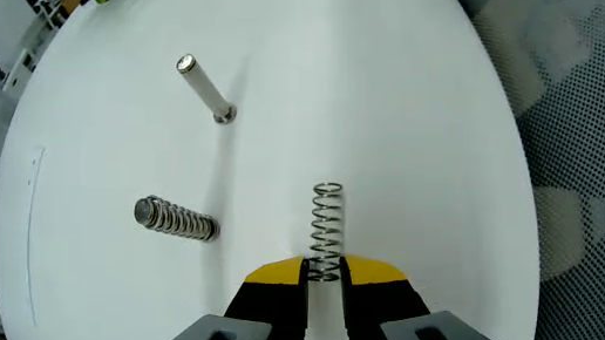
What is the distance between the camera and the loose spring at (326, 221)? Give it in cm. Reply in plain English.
Along the camera's viewing axis, the loose spring at (326, 221) is 13.2 centimetres out.
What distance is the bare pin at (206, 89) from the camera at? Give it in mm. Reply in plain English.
The distance from the camera to the bare pin at (206, 89) is 136 millimetres.
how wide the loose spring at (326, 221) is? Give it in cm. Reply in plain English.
The true width of the loose spring at (326, 221) is 1.7 centimetres.
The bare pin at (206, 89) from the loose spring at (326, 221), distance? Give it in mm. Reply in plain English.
A string stretched from the bare pin at (206, 89) to the loose spring at (326, 221) would measure 104 millimetres.
